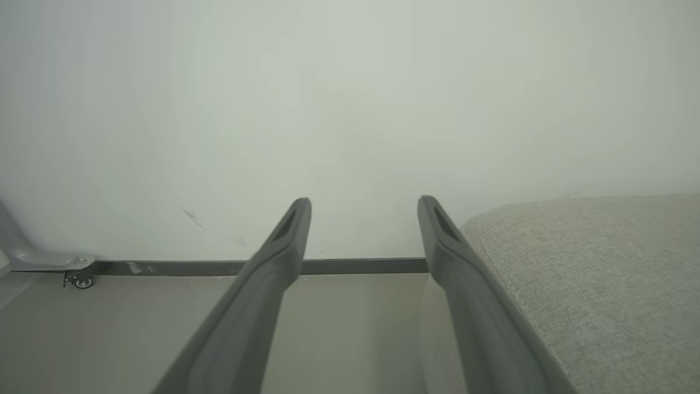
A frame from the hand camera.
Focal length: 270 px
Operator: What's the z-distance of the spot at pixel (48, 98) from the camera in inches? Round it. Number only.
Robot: 19
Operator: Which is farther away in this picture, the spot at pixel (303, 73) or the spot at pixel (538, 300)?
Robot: spot at pixel (303, 73)
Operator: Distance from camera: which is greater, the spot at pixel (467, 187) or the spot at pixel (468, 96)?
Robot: spot at pixel (467, 187)
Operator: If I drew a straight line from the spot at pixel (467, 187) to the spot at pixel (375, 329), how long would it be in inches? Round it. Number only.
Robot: 14
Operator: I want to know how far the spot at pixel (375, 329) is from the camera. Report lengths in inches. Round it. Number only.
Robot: 23
